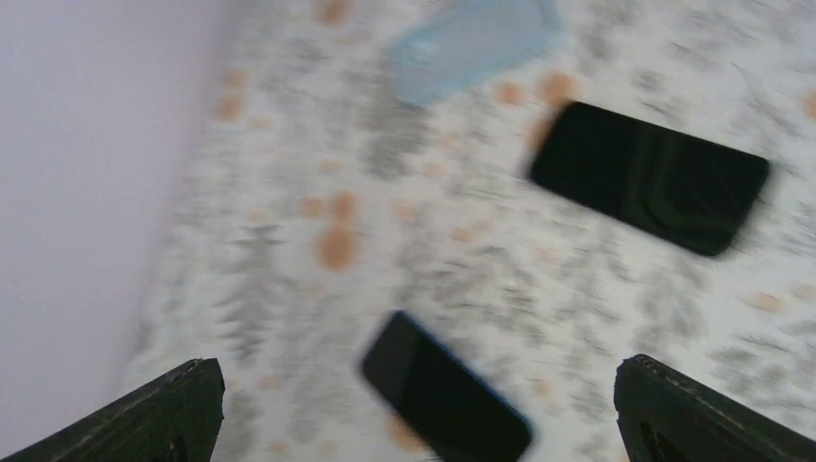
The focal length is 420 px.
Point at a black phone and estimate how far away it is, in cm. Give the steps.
Location: (670, 182)
Opposite edges: (627, 223), (667, 128)
Size in pixels = sqrt((667 - 627)^2 + (223 - 128)^2) = 103 px
Real size: about 7.2 cm
Distance = focal length * real size / size in pixels = 420 * 7.2 / 103 = 29.4 cm
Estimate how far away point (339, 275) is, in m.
0.401
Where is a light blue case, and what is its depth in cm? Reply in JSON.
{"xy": [485, 34], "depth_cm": 38.0}
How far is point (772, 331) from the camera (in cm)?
24.8
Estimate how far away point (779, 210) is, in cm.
25.8
